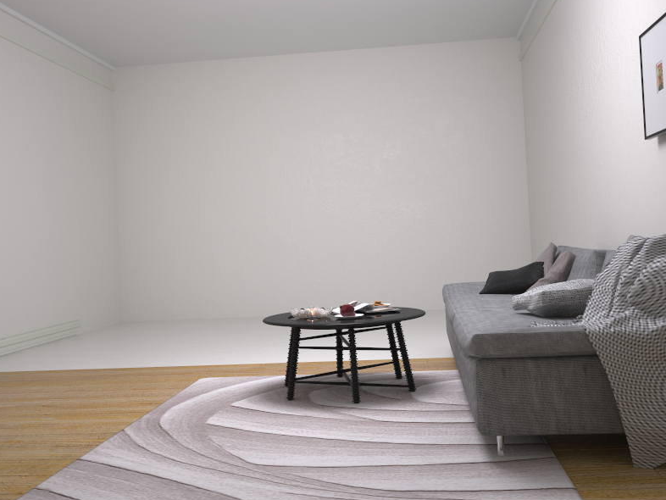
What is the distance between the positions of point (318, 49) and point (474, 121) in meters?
2.08

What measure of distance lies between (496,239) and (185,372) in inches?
190

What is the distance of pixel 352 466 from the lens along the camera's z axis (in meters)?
2.88

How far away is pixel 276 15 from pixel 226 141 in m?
2.13

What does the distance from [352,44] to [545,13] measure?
2.56 metres

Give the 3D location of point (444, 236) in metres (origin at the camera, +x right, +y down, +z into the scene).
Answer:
(1.34, -0.16, 9.03)

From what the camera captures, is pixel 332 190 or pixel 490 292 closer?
pixel 490 292

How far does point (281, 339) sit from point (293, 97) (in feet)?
11.5

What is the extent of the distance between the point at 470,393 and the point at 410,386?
1.09 meters

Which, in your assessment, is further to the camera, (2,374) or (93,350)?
(93,350)

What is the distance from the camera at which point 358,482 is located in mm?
2687

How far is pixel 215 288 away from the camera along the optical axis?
935cm

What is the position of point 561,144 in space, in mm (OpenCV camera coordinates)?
(2067, -955, 6760)

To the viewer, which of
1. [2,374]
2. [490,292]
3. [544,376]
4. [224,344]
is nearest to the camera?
[544,376]

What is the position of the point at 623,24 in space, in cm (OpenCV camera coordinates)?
(181, -141, 462)

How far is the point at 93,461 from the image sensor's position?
123 inches

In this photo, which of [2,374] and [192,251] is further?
[192,251]

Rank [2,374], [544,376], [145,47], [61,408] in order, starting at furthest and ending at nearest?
[145,47]
[2,374]
[61,408]
[544,376]

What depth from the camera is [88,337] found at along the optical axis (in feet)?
25.9

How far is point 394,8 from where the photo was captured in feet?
24.7

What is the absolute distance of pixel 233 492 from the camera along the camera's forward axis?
2.65m

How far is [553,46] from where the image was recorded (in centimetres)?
685

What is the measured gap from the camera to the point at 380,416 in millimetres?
3663
